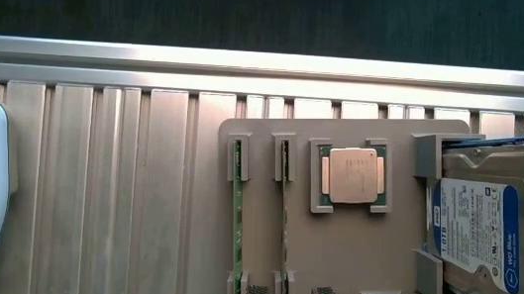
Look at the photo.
**Question:** If a card slides sideways across the lens and the square silver processor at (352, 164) is still visible after the hard drive is hidden, which side did the card come from, right or left?
[A] right [B] left
**Answer:** [A] right

**Question:** Measuring distance in pixels from the image's bottom edge, which of the square silver processor or the hard drive is closer?
[A] the square silver processor [B] the hard drive
**Answer:** [B] the hard drive

**Question:** Would the camera flash's light be stronger by the time it reached the square silver processor than at the hard drive?
[A] no [B] yes
**Answer:** [A] no

**Question:** Reading the picture as a north-up map, is the square silver processor further north than the hard drive?
[A] yes [B] no
**Answer:** [A] yes

**Question:** To make the hard drive bump the square silver processor by a sideways shove, should the shove go rightward or leftward, as the camera sees it?
[A] rightward [B] leftward
**Answer:** [B] leftward

**Question:** With one ping from a sonar on the camera, would it pick up the echo off the square silver processor after the one off the hard drive?
[A] no [B] yes
**Answer:** [B] yes

